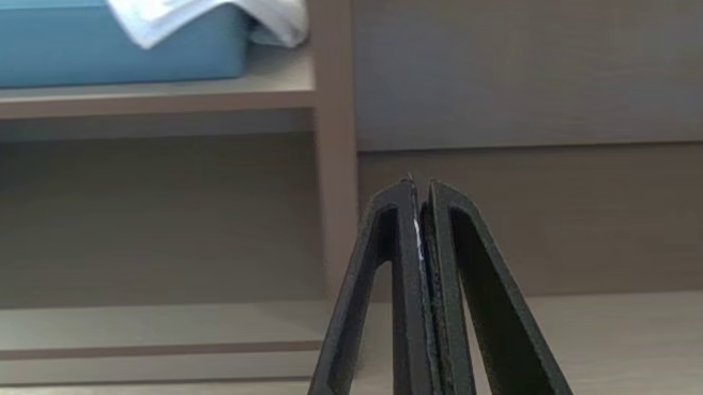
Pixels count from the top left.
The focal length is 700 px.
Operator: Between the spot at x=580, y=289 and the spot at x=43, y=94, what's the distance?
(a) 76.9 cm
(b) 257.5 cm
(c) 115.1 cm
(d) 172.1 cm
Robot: a
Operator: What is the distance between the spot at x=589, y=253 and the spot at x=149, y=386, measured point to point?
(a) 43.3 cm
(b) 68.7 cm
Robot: b
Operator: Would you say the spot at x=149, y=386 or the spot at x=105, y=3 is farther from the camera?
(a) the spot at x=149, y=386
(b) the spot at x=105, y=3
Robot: a
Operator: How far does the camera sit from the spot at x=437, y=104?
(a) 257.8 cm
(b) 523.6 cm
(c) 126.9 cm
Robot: c
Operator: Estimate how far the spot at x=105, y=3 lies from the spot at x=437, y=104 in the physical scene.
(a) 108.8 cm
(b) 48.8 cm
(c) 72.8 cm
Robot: c
